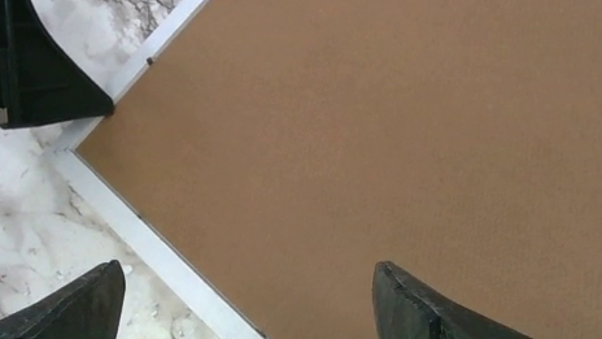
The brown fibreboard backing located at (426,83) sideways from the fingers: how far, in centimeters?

10.6 right

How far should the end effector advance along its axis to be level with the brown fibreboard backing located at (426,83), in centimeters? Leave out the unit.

17.7

